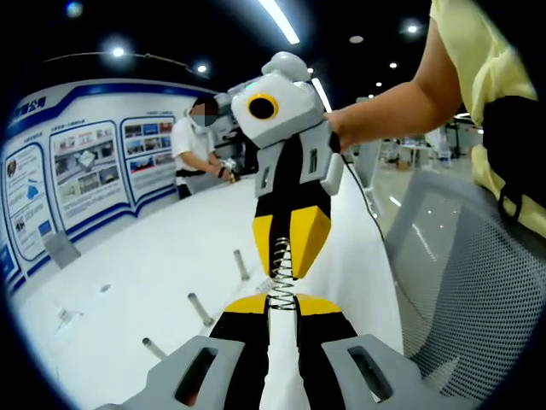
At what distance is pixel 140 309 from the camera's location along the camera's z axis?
0.221 meters

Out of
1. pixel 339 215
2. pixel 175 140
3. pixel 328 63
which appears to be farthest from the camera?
pixel 328 63

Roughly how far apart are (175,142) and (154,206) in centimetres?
118.7

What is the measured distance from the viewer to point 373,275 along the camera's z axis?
0.243 meters

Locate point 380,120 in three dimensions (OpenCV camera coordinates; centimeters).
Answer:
(14.0, -12.2, 19.4)

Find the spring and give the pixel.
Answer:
(279, 271)

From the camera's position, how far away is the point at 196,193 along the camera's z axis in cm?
131.7

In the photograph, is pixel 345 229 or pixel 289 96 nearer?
pixel 289 96

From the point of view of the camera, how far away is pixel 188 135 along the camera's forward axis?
3.991ft

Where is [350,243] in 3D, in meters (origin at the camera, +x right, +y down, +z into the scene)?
(0.148, 0.068, 0.345)

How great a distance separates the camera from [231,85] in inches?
126.52

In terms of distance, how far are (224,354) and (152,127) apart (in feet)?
8.677

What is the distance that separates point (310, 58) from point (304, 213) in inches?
159.28

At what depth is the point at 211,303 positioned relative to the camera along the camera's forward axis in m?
0.245

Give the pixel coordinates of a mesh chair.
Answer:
(461, 256)

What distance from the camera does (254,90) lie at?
0.125 meters

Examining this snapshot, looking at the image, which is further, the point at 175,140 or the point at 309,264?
the point at 175,140

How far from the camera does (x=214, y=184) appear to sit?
1524 millimetres

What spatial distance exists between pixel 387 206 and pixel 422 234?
2.374m
